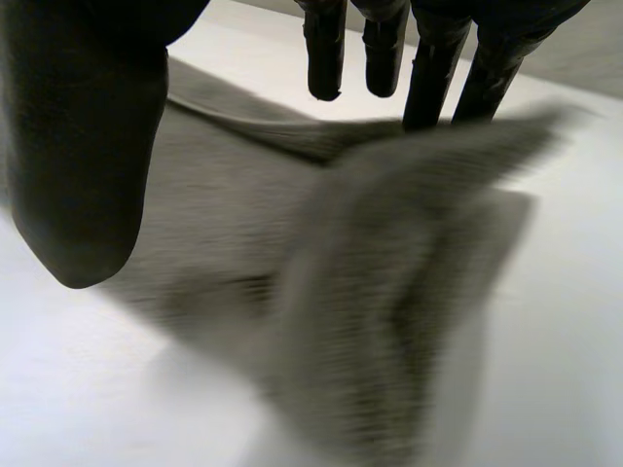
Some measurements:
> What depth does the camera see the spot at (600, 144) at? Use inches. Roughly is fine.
14
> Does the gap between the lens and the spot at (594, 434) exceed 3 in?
yes
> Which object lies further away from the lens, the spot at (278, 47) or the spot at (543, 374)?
spot at (278, 47)
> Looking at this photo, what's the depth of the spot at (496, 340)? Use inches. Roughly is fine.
6
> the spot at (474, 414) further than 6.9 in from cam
no
